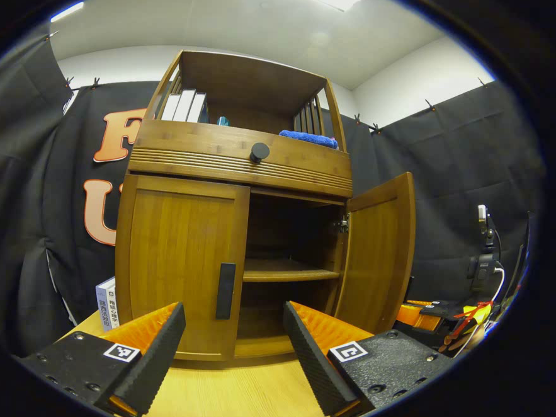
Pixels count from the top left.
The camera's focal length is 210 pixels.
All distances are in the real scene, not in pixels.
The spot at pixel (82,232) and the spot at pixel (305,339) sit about 37.7 inches from each other.
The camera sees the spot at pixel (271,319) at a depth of 26.9 inches.
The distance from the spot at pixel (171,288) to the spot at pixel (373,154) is 50.5 inches.
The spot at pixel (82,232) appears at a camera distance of 21.9 inches.
